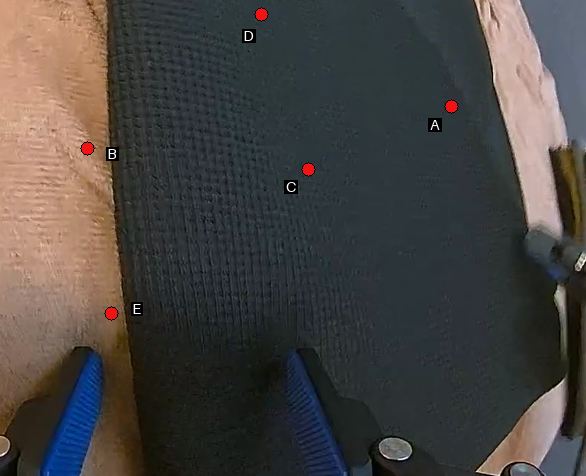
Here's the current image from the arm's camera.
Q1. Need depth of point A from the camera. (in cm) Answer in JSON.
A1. {"result_cm": 25.8}

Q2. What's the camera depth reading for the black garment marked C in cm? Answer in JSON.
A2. {"result_cm": 15.6}

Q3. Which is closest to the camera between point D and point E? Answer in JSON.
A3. {"result": "point E"}

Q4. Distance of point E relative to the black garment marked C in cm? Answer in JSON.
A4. {"result_cm": 8.2}

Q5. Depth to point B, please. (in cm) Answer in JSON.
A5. {"result_cm": 11.1}

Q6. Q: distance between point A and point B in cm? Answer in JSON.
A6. {"result_cm": 21.7}

